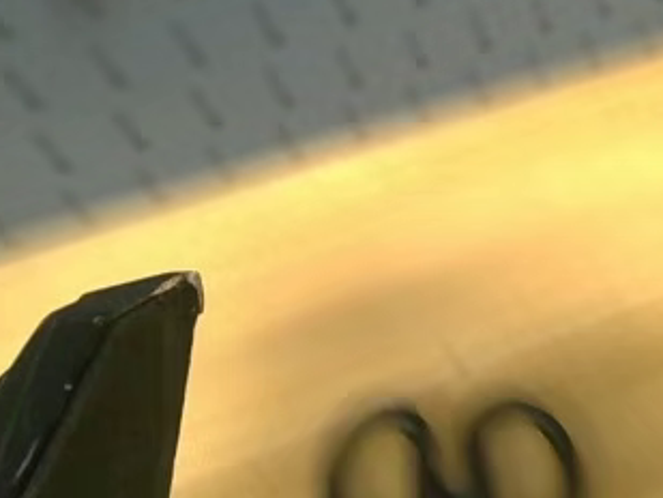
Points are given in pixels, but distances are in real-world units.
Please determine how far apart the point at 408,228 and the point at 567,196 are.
Roughly 5.4 centimeters

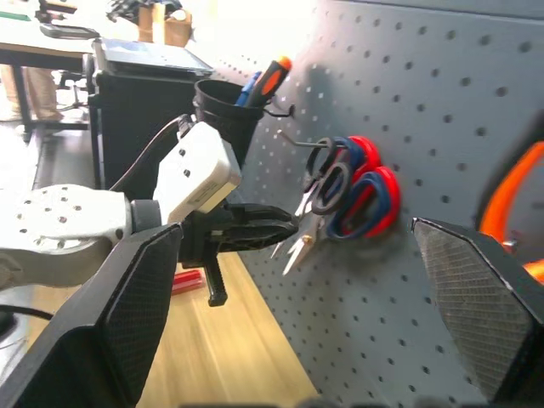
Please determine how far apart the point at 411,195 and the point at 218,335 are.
Roughly 29.8 centimeters

